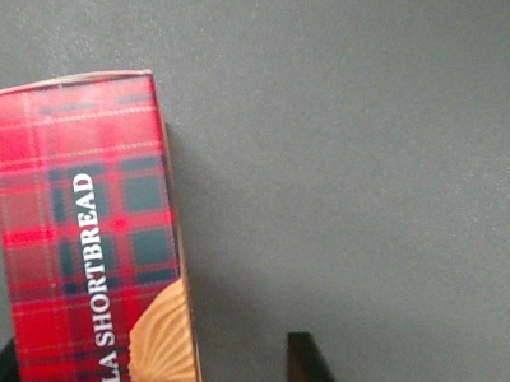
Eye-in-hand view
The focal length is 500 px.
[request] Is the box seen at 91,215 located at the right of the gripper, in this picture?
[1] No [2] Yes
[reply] 1
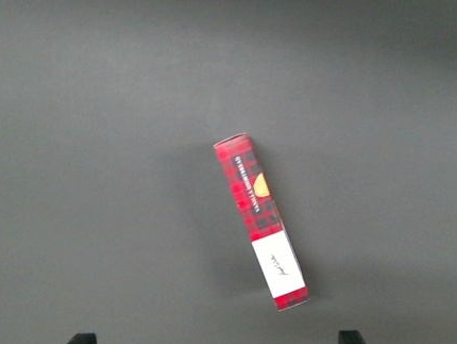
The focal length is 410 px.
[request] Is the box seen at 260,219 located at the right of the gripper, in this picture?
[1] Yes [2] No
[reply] 1
